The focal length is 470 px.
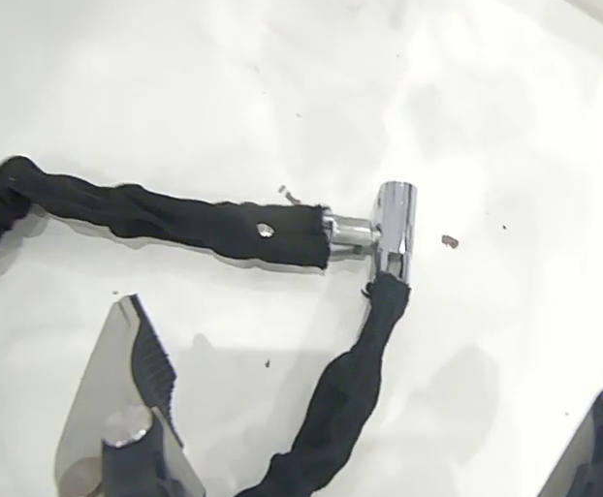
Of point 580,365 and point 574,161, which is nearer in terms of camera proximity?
point 580,365

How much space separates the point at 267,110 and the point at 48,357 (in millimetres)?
135

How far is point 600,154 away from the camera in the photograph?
245mm

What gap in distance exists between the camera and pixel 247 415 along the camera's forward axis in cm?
19.7

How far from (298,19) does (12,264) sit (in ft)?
0.544

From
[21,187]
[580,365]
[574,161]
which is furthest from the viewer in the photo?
[574,161]

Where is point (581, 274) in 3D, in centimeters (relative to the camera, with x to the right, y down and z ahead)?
(14.8, 1.4, 22.6)

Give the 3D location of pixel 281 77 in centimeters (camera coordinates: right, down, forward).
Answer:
(-0.8, -8.1, 23.4)

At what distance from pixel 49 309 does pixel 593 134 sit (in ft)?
0.932

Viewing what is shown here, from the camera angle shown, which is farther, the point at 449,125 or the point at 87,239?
the point at 449,125

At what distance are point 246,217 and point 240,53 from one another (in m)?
0.086

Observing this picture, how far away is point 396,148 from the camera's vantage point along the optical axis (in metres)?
0.232

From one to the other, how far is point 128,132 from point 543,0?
245 mm

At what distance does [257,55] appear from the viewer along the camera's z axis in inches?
9.27

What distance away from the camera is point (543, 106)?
0.815 ft

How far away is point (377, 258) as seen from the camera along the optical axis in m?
0.208

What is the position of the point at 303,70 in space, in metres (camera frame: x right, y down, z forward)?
(0.002, -0.086, 0.236)

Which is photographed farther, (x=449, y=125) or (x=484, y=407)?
(x=449, y=125)

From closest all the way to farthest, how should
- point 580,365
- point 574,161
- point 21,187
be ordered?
point 21,187
point 580,365
point 574,161

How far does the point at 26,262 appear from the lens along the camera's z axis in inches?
8.10

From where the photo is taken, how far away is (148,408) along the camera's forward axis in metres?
0.094

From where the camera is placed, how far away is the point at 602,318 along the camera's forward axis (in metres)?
0.221

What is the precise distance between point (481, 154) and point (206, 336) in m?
0.161
